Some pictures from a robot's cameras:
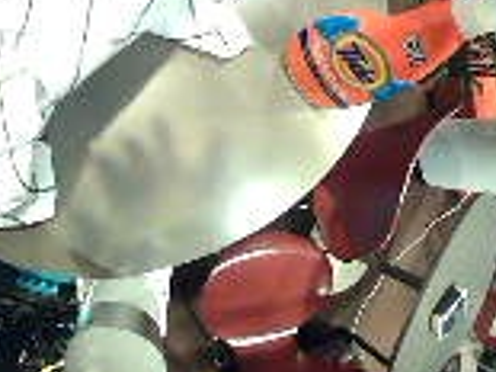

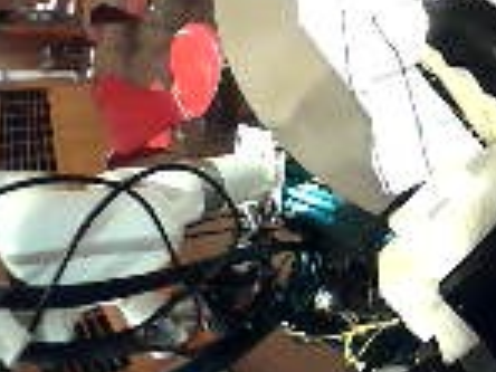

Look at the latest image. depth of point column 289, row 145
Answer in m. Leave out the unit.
0.369
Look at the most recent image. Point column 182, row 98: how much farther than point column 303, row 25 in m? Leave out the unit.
0.859
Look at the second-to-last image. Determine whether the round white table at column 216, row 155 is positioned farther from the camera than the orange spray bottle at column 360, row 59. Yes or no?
yes
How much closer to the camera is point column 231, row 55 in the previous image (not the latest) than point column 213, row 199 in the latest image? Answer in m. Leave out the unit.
0.140
